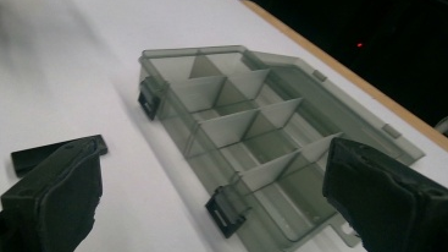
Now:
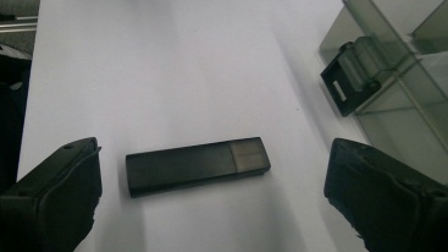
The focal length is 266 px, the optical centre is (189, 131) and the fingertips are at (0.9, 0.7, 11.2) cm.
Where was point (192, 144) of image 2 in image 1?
[58, 143]
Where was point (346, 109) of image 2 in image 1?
[150, 115]
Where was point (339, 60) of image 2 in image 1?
[142, 90]
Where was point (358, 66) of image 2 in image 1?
[148, 91]
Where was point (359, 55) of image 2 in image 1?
[147, 86]
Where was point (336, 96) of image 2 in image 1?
[146, 110]
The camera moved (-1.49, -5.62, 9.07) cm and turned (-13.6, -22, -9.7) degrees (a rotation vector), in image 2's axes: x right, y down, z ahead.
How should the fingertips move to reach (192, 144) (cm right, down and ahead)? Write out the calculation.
Same point in image 1: (58, 143)
Lens distortion: small
Without the rotation = (58, 143) rotated by (13.6, 22, 9.7) degrees = (173, 68)
Shift in y = 68 - 144 = -76 px
Pixels from centre = 68 - 131 = -63 px
Depth = (focal length · move down - pixels from centre · move ahead) / shift = (266 · (-5.62) - (-63) · 9.07) / (-76) = (-1494.92 - (-571.41)) / (-76) = -923.51 / (-76) = 12.2 cm
Right of the camera = (x - centre x) · depth / focal length = (192 - 189) · 12.2 / 266 = 0.1 cm
Down from the camera = (y - centre y) · depth / focal length = (144 - 131) · 12.2 / 266 = 0.6 cm
Offset = (right, down, depth) - fingertips = (0.1, 0.6, 12.2) - (0.9, 0.7, 11.2) = (-0.8, -0.1, 1.0) cm
Would closing now pinch that exact spot? maybe
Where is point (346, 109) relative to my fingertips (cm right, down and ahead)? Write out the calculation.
Same point in image 1: (150, 115)
Lens distortion: small
Without the rotation = (150, 115) rotated by (13.6, 22, 9.7) degrees = (264, 50)
Shift in x = 264 - 346 = -82 px
Pixels from centre = 264 - 189 = 75 px
Depth = (focal length · move right - pixels from centre · move ahead) / shift = (266 · (-1.49) - 75 · 9.07) / (-82) = (-396.34 - 680.25) / (-82) = -1076.59 / (-82) = 13.1 cm
Right of the camera = (x - centre x) · depth / focal length = (346 - 189) · 13.1 / 266 = 7.7 cm
Down from the camera = (y - centre y) · depth / focal length = (109 - 131) · 13.1 / 266 = -1.1 cm
Offset = (right, down, depth) - fingertips = (7.7, -1.1, 13.1) - (0.9, 0.7, 11.2) = (6.8, -1.8, 1.9) cm
Would closing now pinch that exact spot? no
